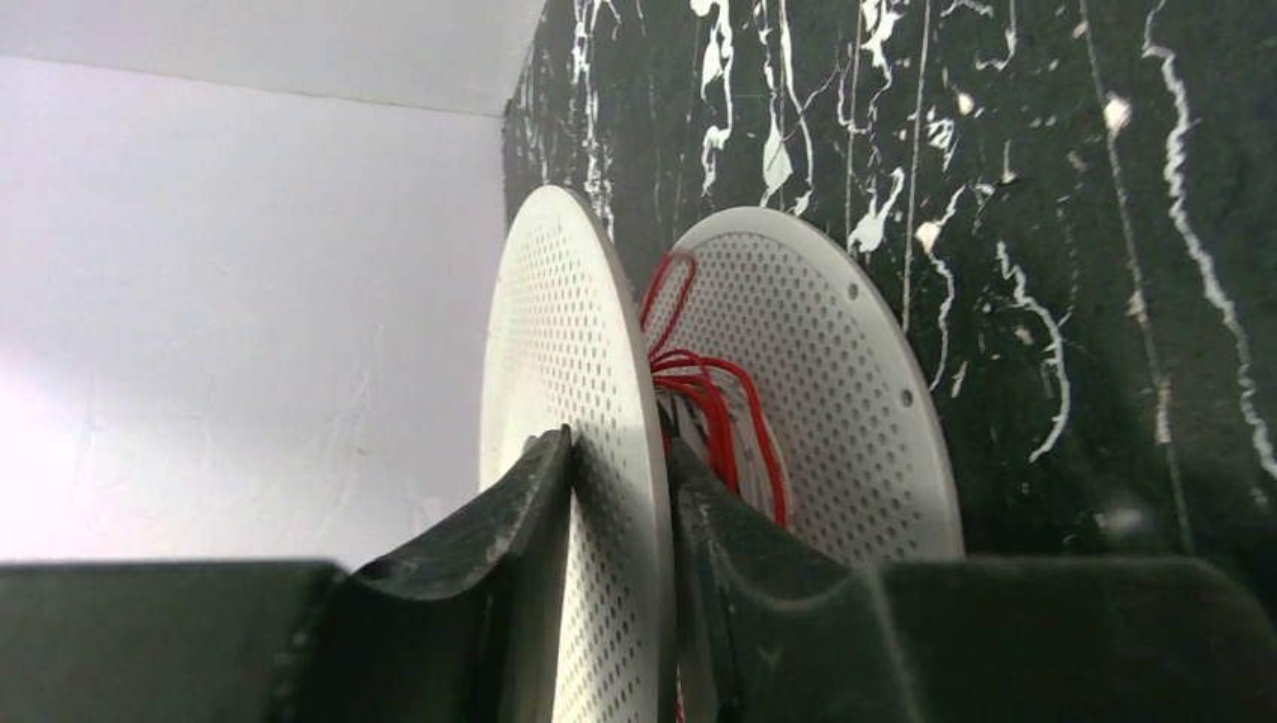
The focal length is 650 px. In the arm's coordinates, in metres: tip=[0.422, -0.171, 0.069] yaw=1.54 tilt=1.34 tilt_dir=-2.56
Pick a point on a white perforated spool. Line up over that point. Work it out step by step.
White perforated spool: at (565, 360)
Going straight down, the gripper lands at: (803, 439)
Gap right in the picture ≈ -0.009 m
Gap up in the picture ≈ 0.020 m
Picture right, in the arm's axes = (cos(yaw), sin(yaw)) = (cos(1.54), sin(1.54)) = (0.031, 1.000)
Picture up, in the arm's axes = (-sin(yaw), cos(yaw)) = (-1.000, 0.031)
Move = gap right * picture right + gap up * picture up = -0.009 * (0.031, 1.000) + 0.020 * (-1.000, 0.031) = (-0.020, -0.008) m
Target = tip + move = (0.422, -0.171) + (-0.020, -0.008) = (0.402, -0.179) m
Distance to move = sqrt((-0.020)^2 + (-0.008)^2) = 0.022 m
Lined up before moving (within 0.02 m)? 0.022 >= 0.02, so no
